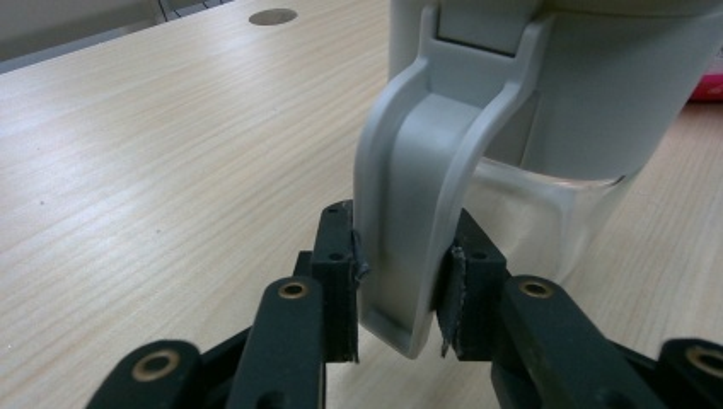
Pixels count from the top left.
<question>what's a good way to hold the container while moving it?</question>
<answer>grip the handle firmly, keep it upright</answer>
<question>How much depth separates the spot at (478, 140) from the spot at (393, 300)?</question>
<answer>roughly 1.0 inches</answer>
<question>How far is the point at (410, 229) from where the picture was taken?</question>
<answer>roughly 3.0 inches</answer>
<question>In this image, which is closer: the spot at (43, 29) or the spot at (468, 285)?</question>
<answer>the spot at (468, 285)</answer>
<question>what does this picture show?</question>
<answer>a close-up of a black gripper pinching the grey handle of a partly see-through container above a light wooden table.</answer>
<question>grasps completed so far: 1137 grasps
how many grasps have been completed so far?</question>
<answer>1137 grasps have been completed so far.</answer>
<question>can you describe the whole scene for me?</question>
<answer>a black two-fingered gripper is closed around the pale grey handle of a container with a clear lower part. they're over a light wood-grain table with a round grommet near the far edge. a bit of something pinkish-red shows at the right side.</answer>
